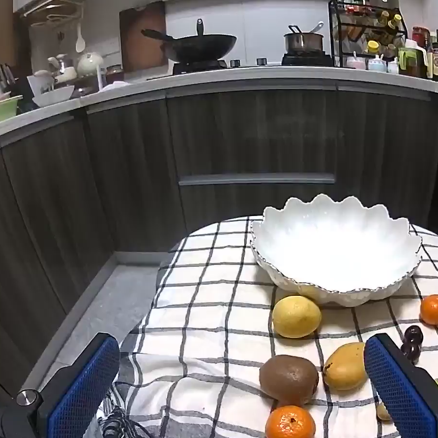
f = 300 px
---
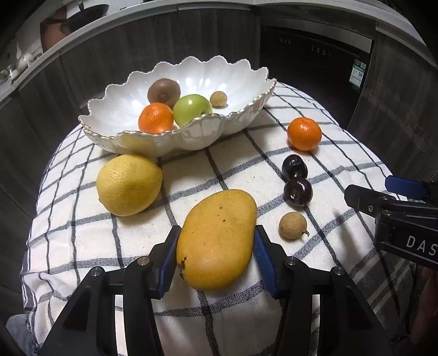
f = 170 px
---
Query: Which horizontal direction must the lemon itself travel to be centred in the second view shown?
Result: Right.
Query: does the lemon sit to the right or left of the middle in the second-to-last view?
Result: Right.
